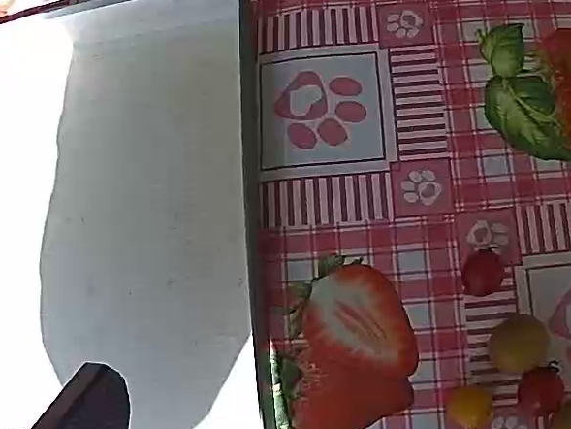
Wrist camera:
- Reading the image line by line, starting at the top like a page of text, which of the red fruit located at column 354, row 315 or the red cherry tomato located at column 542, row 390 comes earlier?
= the red fruit
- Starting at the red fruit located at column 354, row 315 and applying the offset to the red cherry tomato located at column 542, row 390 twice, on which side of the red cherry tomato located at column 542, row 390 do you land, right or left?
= right
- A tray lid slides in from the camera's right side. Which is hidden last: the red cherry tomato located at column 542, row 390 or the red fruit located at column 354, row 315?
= the red fruit
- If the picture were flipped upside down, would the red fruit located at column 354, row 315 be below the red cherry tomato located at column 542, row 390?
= yes
